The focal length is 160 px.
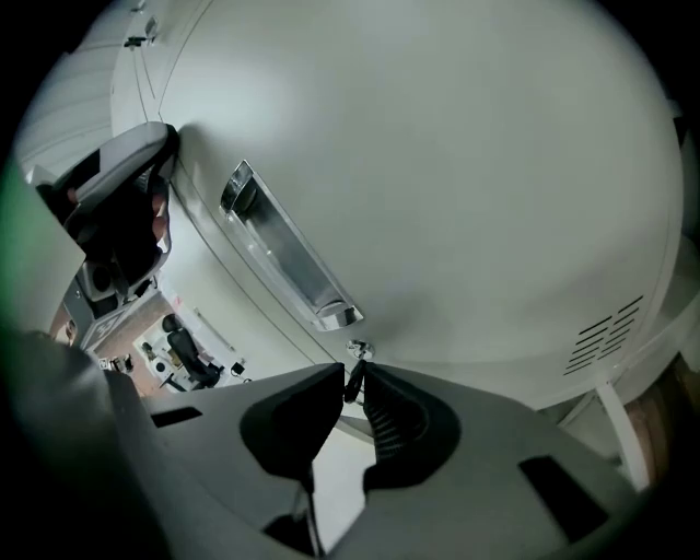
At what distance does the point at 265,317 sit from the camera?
0.145 meters

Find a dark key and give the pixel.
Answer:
(352,382)

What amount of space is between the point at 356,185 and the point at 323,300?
6.9cm

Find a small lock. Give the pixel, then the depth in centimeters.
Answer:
(359, 351), 11.5 centimeters

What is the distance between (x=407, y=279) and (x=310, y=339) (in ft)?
0.334

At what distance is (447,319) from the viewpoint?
8.2cm

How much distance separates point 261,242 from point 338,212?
0.183ft

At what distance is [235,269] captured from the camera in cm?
12.1

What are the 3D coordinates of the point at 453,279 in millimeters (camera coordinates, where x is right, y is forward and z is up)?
(46, 70, 1)

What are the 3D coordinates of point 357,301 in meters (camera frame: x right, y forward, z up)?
(0.002, 0.095, -0.011)

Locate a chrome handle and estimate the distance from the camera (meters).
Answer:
(288, 254), 0.092 meters

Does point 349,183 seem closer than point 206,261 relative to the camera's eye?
Yes

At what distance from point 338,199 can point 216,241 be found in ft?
0.378

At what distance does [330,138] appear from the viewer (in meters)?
0.054

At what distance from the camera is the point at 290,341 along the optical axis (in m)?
0.153

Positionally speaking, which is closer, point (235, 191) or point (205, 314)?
point (235, 191)

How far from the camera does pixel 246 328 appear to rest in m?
0.177

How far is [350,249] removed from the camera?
79 millimetres

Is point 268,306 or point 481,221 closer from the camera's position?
point 481,221

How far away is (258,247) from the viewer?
3.84 inches
